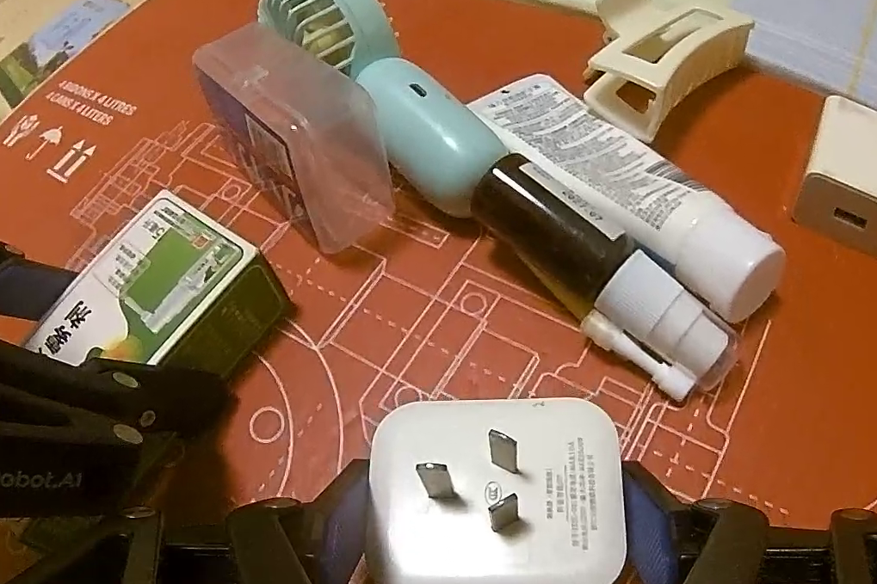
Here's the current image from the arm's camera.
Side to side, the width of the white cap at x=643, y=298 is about 0.019m.
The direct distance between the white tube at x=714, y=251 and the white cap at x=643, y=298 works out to 0.026m.
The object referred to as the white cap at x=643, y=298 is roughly 0.041m long.
